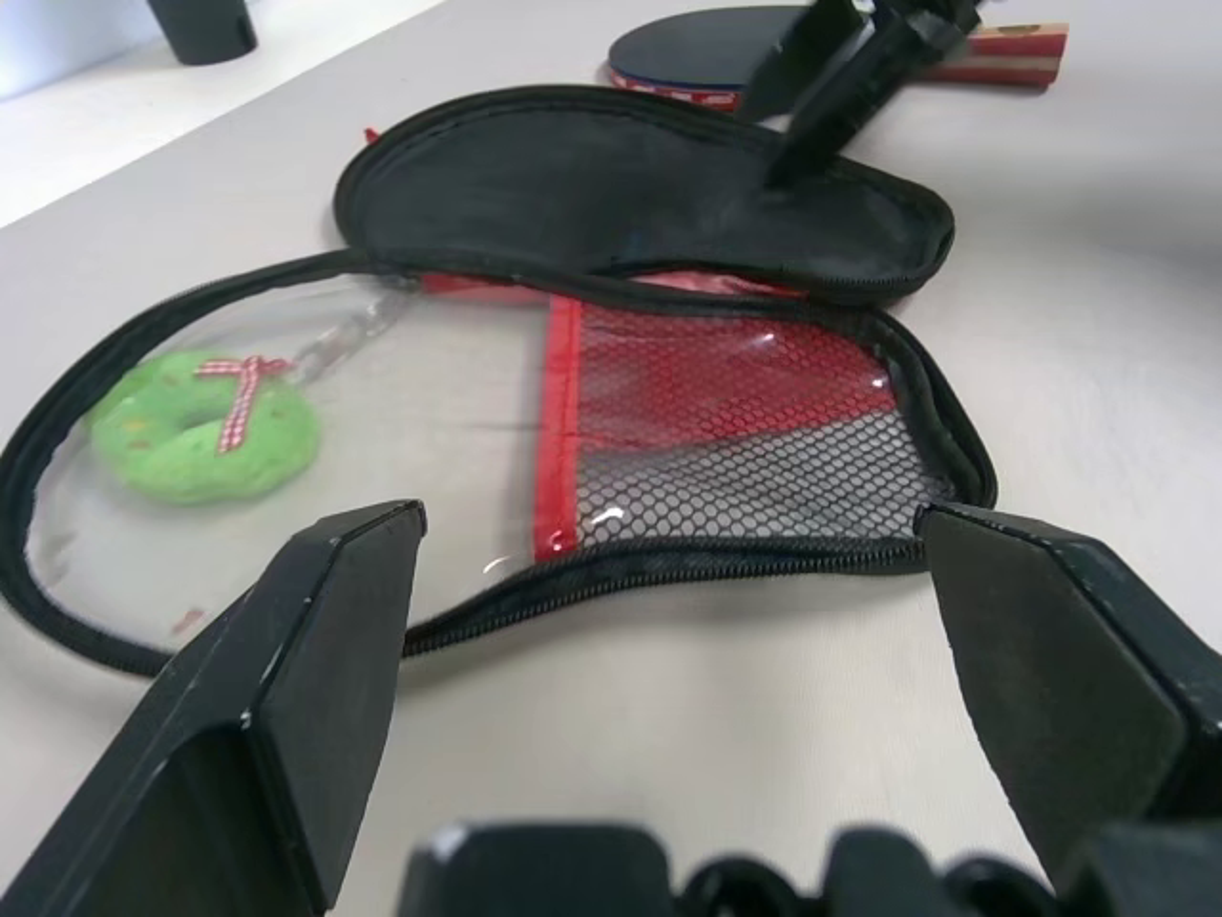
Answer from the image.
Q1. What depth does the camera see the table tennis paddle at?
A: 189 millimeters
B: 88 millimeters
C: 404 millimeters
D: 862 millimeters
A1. C: 404 millimeters

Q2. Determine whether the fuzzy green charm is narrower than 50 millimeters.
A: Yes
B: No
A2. B: No

